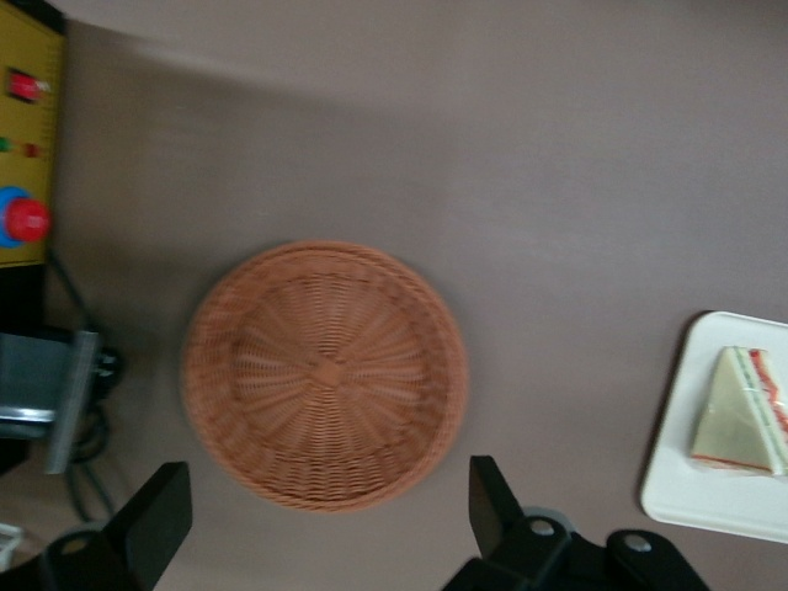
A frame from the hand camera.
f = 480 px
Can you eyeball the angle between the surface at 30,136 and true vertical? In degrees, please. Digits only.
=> 4
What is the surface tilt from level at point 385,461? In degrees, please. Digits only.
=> 46
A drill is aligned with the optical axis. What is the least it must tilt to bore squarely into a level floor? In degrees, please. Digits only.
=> 7
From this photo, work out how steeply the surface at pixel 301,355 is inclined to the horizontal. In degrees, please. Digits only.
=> 1
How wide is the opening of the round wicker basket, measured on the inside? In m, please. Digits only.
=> 0.27
